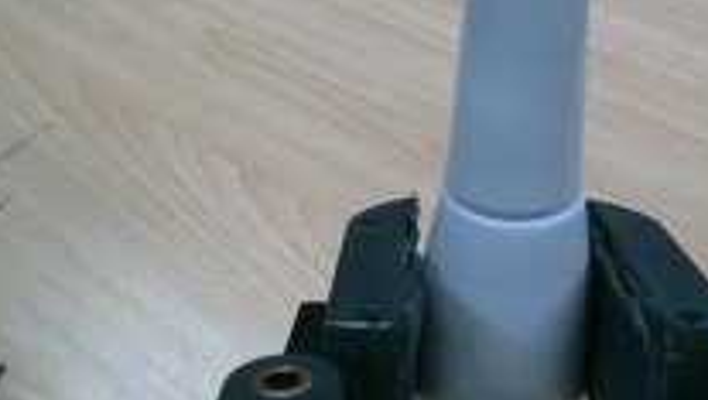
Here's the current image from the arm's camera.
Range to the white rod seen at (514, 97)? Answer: 81 mm
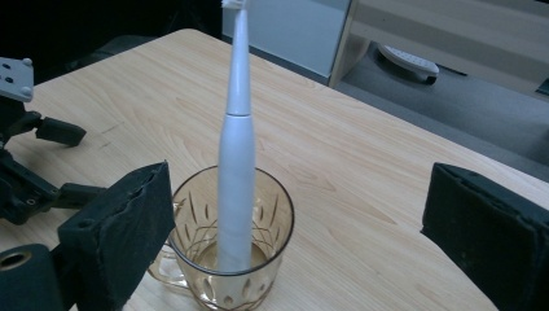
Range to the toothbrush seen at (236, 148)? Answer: 167 mm
